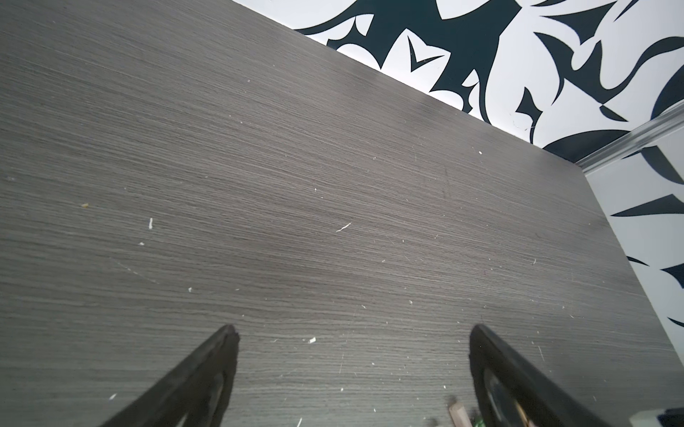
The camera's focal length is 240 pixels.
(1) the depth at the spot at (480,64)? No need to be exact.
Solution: approx. 50 cm
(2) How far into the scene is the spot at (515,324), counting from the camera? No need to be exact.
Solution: approx. 33 cm
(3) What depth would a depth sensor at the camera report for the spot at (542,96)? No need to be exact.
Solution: approx. 55 cm
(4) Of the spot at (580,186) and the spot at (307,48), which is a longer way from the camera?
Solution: the spot at (580,186)
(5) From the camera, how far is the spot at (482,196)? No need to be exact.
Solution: approx. 43 cm
